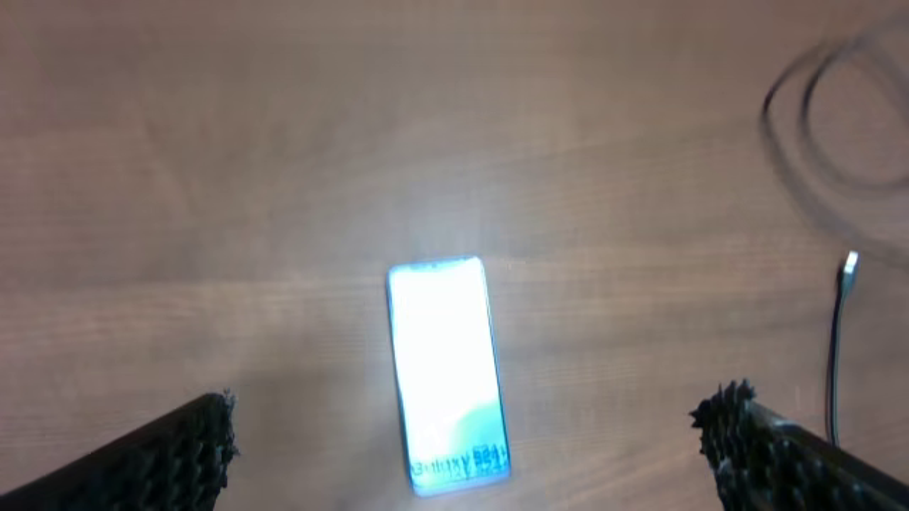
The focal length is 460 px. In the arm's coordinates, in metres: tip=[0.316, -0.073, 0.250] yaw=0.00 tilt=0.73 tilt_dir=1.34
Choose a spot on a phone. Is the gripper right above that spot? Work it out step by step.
Phone: at (449, 396)
Where the gripper would land: (382, 387)
Gap right in the image ≈ 0.050 m
Gap up in the image ≈ -0.006 m
Image right, in the arm's axes = (cos(yaw), sin(yaw)) = (cos(0.00), sin(0.00)) = (1.000, 0.000)
Image up, in the arm's axes = (-sin(yaw), cos(yaw)) = (0.000, 1.000)
Move = gap right * image right + gap up * image up = 0.050 * (1.000, 0.000) + (-0.006) * (0.000, 1.000) = (0.050, -0.006) m
Target = tip + move = (0.316, -0.073) + (0.050, -0.006) = (0.366, -0.079) m
Distance to move = sqrt(0.050^2 + (-0.006)^2) = 0.050 m
Lined up (within 0.02 m)? 0.050 >= 0.02, so no
